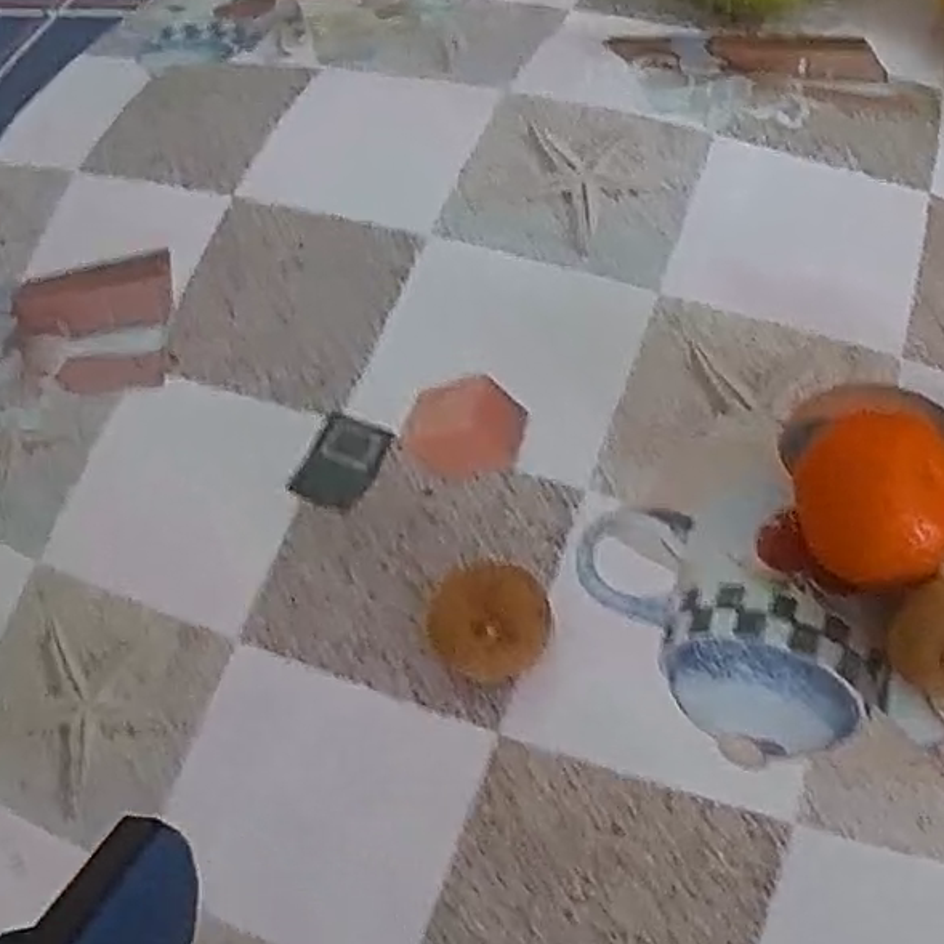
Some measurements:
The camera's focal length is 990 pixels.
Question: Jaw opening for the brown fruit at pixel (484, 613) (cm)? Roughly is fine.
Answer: 3 cm

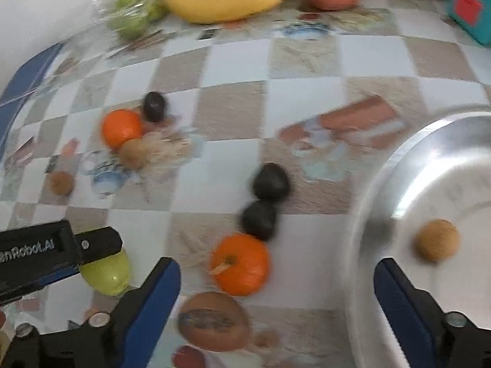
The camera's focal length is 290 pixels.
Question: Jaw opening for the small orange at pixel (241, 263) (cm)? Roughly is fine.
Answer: 3 cm

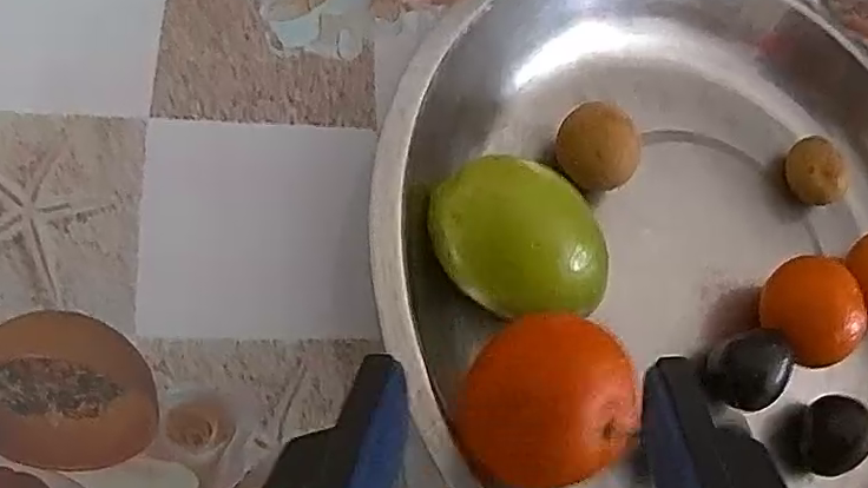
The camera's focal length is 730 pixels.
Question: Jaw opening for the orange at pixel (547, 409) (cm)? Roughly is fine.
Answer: 4 cm

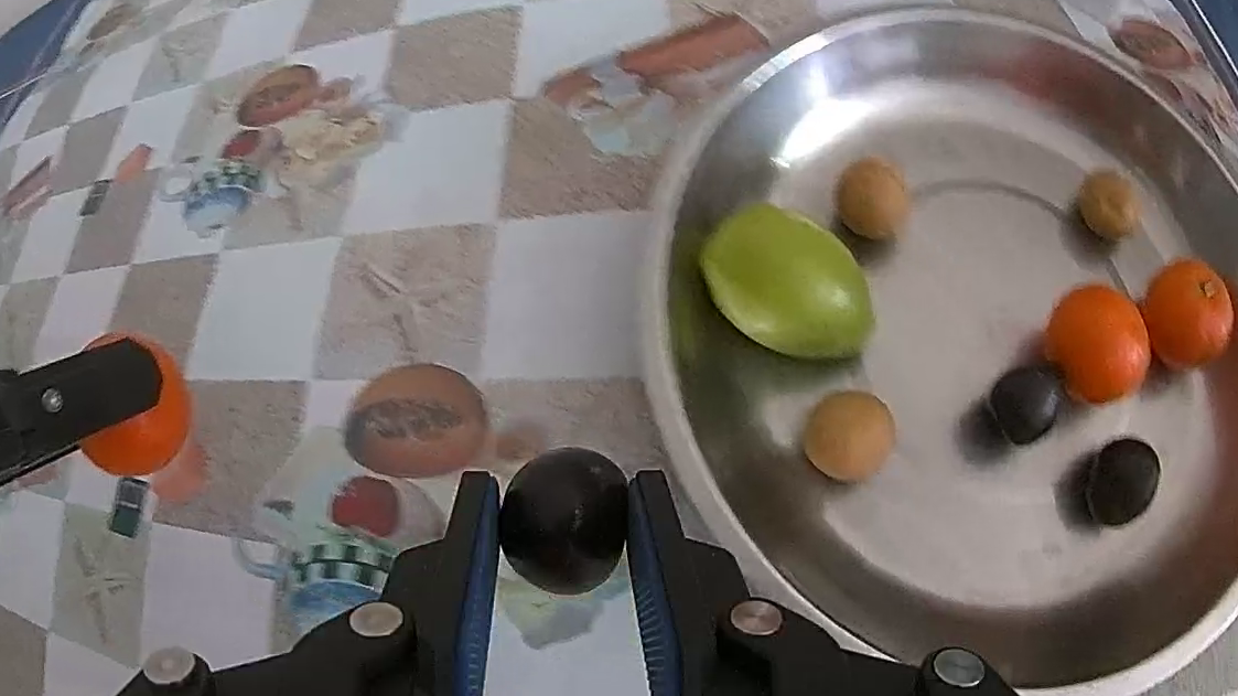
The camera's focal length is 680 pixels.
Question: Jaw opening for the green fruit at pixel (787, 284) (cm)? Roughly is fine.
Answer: 4 cm

